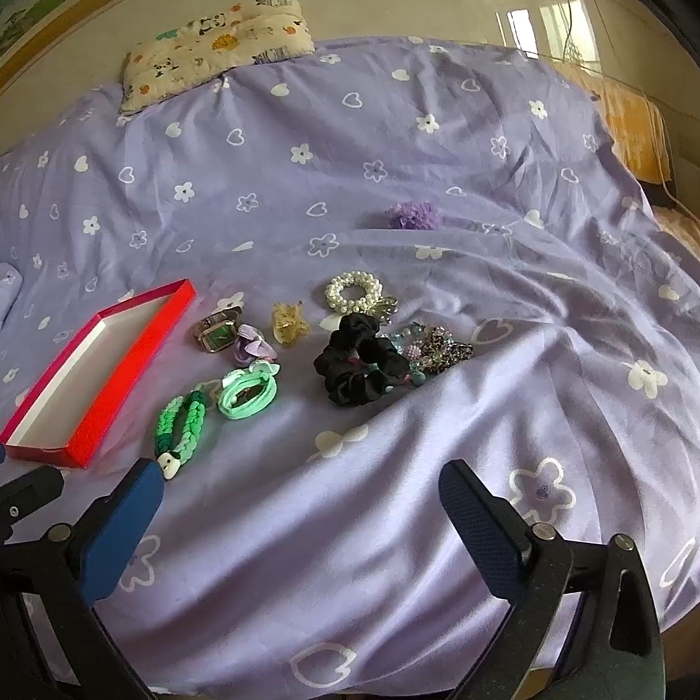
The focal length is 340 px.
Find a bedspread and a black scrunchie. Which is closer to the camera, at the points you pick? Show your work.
Bedspread: at (300, 560), depth ~ 14.3 cm
Black scrunchie: at (349, 387), depth ~ 21.8 cm
Depths: 14.3 < 21.8
Closer: bedspread
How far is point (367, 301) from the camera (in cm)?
30.9
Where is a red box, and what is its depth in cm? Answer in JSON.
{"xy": [63, 419], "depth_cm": 32.8}
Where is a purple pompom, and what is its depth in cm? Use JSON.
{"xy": [413, 214], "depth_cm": 39.5}
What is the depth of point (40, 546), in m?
0.05
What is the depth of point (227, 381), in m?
0.25
